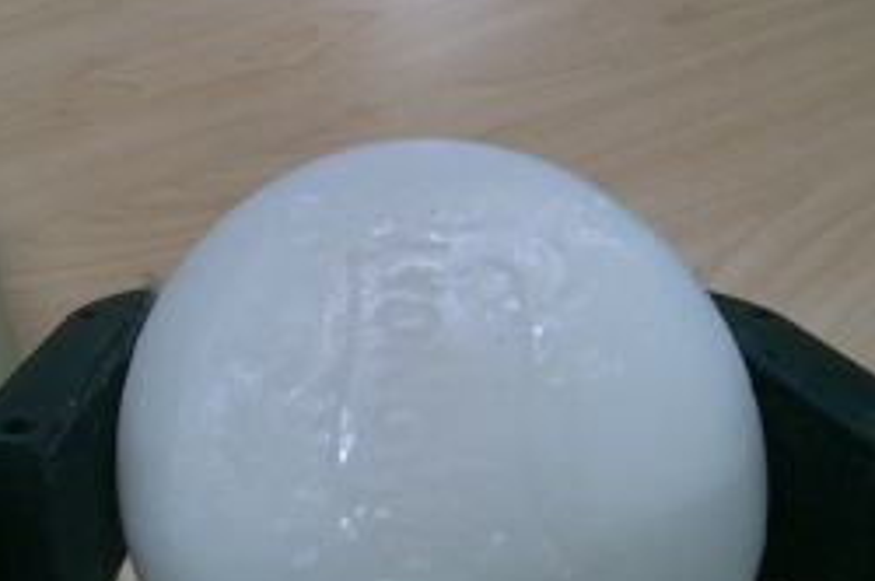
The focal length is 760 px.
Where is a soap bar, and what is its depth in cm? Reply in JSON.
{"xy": [442, 449], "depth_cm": 6.6}
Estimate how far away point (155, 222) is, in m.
0.256
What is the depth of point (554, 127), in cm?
27.7
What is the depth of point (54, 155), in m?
0.270
